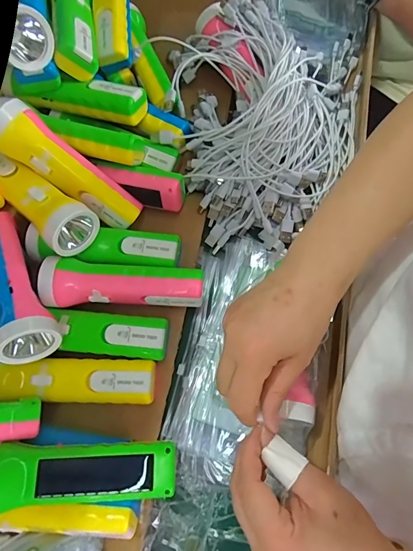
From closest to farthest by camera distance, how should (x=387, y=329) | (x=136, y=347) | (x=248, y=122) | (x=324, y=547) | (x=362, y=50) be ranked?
(x=324, y=547), (x=387, y=329), (x=136, y=347), (x=248, y=122), (x=362, y=50)

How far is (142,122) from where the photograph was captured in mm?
432

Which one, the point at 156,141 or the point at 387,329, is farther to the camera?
the point at 156,141

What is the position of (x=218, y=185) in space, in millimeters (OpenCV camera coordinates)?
(14, -103, 411)

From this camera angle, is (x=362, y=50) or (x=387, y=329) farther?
(x=362, y=50)

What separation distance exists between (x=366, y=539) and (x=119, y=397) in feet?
0.753

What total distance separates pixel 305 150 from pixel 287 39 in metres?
0.153

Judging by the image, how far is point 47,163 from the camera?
0.370m

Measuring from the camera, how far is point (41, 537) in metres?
0.340

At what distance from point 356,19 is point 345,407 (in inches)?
20.49

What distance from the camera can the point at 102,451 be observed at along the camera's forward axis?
0.316m

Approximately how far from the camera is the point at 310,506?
9.77 inches

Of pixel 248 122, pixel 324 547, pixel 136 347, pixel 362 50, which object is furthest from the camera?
pixel 362 50

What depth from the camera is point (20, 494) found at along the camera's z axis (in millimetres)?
300

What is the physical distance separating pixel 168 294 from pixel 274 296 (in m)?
0.134

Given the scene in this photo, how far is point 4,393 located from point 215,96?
0.425 meters

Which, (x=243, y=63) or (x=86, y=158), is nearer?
(x=86, y=158)

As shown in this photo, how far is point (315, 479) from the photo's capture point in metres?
0.257

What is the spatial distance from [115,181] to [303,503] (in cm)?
34.6

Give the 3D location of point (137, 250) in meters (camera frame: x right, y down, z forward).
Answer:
(-0.073, -0.027, 0.387)

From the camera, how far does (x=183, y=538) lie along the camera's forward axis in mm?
367

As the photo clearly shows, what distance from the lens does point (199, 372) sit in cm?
39.2

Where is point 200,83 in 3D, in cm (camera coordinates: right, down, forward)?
(-0.8, -25.4, 47.1)
